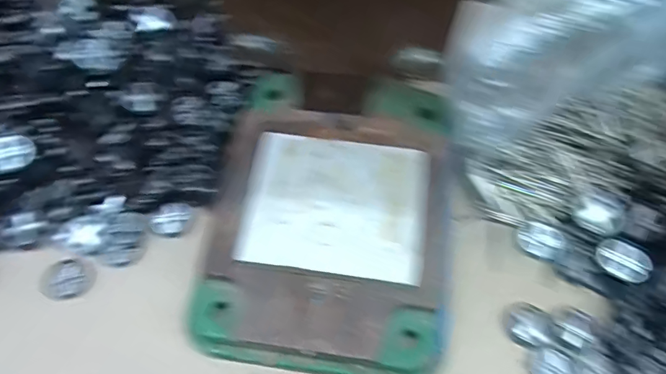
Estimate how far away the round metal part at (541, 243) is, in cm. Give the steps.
Endpoints: (517, 232), (565, 250)
Real size ≈ 3.7 cm
Apparent size = √((565 − 517)² + (250 − 232)²) = 51 px
Focal length ≈ 470 px
Depth = focal length × real size ÷ apparent size = 470 × 3.7 ÷ 51 = 34.1 cm
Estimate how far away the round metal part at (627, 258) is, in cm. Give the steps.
Endpoints: (596, 247), (650, 274)
Real size ≈ 4.1 cm
Apparent size = √((650 − 596)² + (274 − 247)²) = 60 px
Depth = focal length × real size ÷ apparent size = 470 × 4.1 ÷ 60 = 32.1 cm
